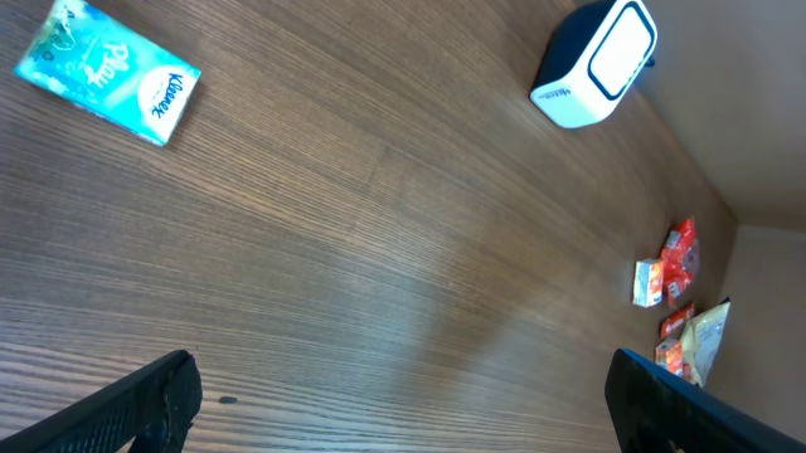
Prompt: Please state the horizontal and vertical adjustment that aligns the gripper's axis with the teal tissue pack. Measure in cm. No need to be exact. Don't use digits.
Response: Seventeen centimetres left; six centimetres up

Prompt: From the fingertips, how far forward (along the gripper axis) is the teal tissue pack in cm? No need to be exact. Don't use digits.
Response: Seventeen centimetres

